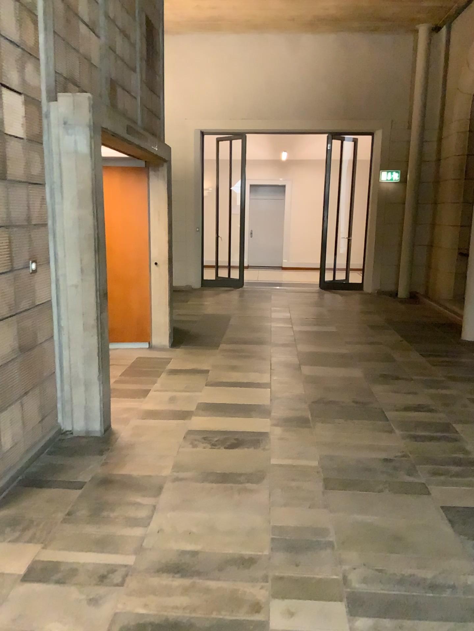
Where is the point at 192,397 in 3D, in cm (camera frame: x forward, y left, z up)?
(438, 36, -74)

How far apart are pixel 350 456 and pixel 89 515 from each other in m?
1.64

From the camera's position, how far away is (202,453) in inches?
133

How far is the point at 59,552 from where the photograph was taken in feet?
7.84

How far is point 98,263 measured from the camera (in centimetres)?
348

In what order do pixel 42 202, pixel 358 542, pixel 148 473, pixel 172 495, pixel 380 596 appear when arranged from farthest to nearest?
pixel 42 202
pixel 148 473
pixel 172 495
pixel 358 542
pixel 380 596

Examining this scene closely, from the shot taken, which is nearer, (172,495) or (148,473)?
(172,495)

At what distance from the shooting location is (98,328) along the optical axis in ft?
11.6

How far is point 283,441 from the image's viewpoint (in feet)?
11.7

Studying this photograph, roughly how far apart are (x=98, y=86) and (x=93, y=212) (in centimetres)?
145

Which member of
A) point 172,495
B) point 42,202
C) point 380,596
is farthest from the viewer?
point 42,202

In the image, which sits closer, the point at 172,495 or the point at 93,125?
the point at 172,495

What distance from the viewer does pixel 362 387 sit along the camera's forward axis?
4.69 meters

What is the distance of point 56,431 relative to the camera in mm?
3643

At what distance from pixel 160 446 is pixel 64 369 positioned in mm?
854

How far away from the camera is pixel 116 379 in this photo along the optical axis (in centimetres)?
477

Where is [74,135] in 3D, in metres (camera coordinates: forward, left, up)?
(3.33, 1.03, 1.10)

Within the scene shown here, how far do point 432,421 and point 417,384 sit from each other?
0.87 meters

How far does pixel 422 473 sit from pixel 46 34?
3555 millimetres

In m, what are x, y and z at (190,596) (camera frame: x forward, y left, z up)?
(2.12, 0.19, -1.16)

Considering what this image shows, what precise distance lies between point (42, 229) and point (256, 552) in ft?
7.57

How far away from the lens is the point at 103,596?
211 centimetres
